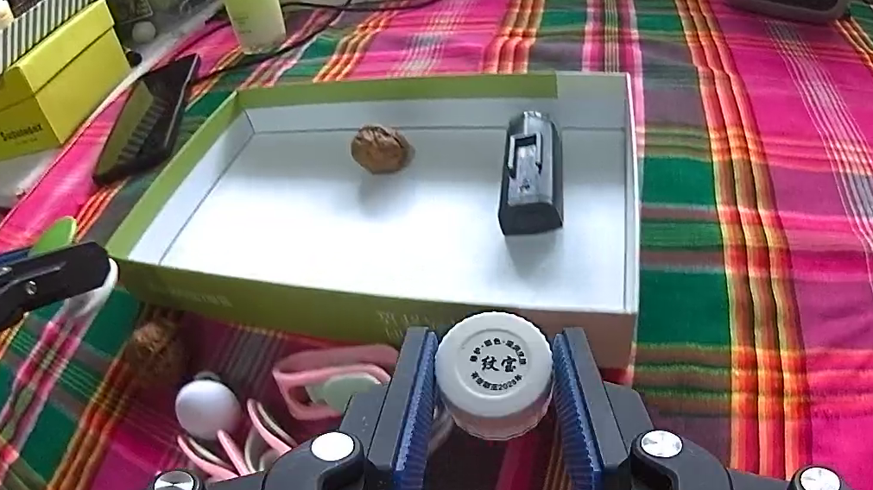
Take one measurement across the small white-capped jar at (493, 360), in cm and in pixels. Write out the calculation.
True span: about 3.0 cm
Endpoints: (493, 312), (493, 441)
Apparent span = 441 - 312 = 129 px
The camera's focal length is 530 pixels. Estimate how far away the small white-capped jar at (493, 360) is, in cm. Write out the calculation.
Depth = focal length * true span / apparent span = 530 * 3.0 / 129 = 12.3 cm
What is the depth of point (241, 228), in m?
0.26
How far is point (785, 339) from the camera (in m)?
0.18
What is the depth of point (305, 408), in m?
0.17
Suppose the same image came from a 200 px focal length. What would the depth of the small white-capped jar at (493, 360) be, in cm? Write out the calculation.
Depth = focal length * true span / apparent span = 200 * 3.0 / 129 = 4.7 cm
